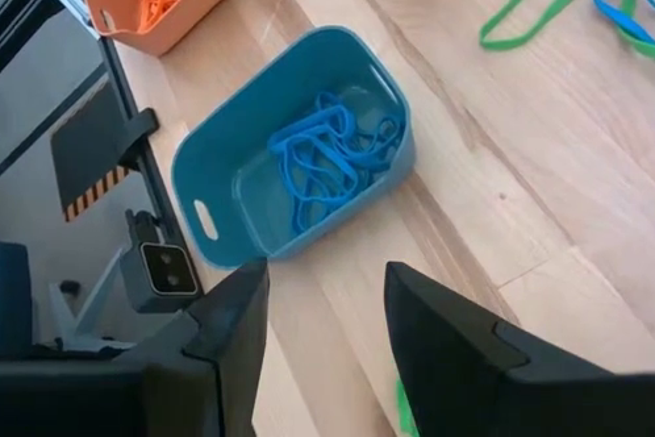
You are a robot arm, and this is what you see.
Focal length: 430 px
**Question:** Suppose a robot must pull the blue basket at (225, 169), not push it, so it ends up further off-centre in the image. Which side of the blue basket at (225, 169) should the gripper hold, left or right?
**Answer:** Left

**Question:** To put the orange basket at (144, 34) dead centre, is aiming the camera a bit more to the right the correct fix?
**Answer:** No

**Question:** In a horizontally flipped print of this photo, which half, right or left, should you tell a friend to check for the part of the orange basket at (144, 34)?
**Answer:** Right

